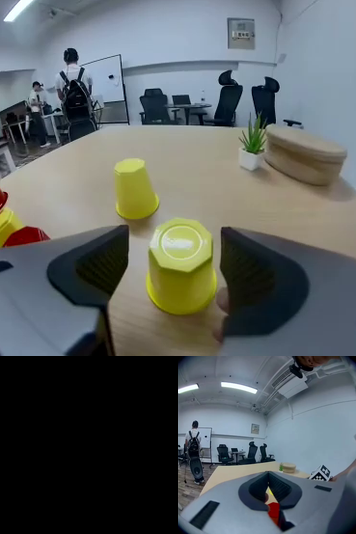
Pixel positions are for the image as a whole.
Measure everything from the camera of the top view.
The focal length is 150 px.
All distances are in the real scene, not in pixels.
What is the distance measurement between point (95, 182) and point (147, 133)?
391mm

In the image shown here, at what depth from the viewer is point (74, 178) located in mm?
315

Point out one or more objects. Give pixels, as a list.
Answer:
- inverted yellow cup [179, 267]

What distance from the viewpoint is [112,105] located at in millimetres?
2629

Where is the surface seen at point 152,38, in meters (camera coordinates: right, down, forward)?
(-0.457, -2.408, 1.832)

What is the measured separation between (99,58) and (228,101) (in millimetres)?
2756

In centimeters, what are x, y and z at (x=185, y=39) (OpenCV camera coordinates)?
(14.0, -226.5, 176.5)

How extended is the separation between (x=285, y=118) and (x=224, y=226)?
242.8cm

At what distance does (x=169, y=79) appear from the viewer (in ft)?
7.451

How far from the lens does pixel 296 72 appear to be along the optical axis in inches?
50.82

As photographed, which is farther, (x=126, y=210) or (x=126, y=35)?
(x=126, y=35)

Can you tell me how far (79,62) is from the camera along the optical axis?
2232mm

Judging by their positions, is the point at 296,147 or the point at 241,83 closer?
the point at 296,147

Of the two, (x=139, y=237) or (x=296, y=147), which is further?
(x=296, y=147)

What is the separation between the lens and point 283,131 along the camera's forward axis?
298mm

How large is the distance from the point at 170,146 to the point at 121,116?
2.784 metres

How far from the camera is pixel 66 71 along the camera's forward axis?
1.142 m

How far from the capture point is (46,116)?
2.554 m
